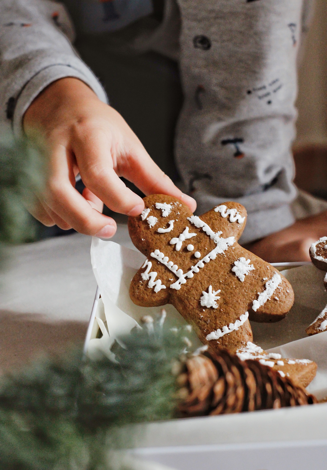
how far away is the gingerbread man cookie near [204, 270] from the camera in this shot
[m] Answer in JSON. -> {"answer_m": 0.342}
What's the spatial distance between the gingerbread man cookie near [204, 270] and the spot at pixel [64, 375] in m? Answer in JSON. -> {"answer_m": 0.157}
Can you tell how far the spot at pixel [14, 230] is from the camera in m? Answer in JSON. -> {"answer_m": 0.200}
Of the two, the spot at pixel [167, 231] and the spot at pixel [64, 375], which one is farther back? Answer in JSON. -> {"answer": "spot at pixel [167, 231]"}
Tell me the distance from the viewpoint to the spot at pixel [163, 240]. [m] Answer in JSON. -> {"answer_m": 0.353}
